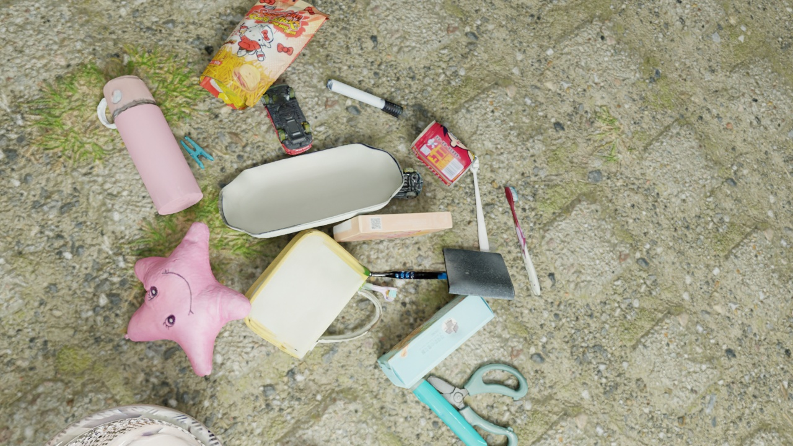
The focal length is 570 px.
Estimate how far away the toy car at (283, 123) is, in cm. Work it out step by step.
Edge pixels: (273, 86), (303, 152)
Actual size across the line of sight ~ 11.2 cm
Size in the image = sqrt((303 - 273)**2 + (152 - 86)**2) = 72 px
Depth = focal length * actual size / size in the image = 570 * 11.2 / 72 = 88.7 cm
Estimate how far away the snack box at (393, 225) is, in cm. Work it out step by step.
Edge pixels: (333, 230), (452, 221)
Actual size across the line of sight ~ 17.5 cm
Size in the image = sqrt((452 - 333)**2 + (230 - 221)**2) = 119 px
Depth = focal length * actual size / size in the image = 570 * 17.5 / 119 = 83.8 cm
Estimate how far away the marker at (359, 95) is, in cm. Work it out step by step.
Edge pixels: (326, 83), (402, 113)
Actual size across the line of sight ~ 13.3 cm
Size in the image = sqrt((402 - 326)**2 + (113 - 83)**2) = 82 px
Depth = focal length * actual size / size in the image = 570 * 13.3 / 82 = 92.5 cm
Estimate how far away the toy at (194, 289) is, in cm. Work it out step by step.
Edge pixels: (201, 222), (138, 341)
Actual size across the line of sight ~ 18.0 cm
Size in the image = sqrt((201 - 138)**2 + (341 - 222)**2) = 135 px
Depth = focal length * actual size / size in the image = 570 * 18.0 / 135 = 76.0 cm
